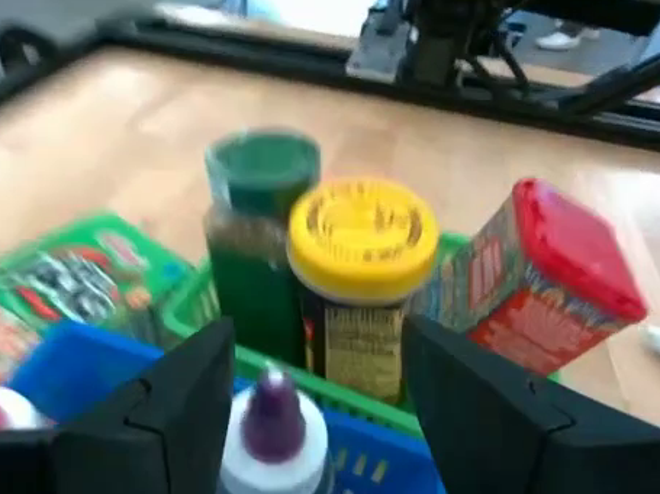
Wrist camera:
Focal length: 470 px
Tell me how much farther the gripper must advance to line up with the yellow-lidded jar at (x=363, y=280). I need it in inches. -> The yellow-lidded jar at (x=363, y=280): 1.2in.
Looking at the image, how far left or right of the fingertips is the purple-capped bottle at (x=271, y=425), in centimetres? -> Roughly 1.0cm to the left.
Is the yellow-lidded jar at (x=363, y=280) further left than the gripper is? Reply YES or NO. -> NO
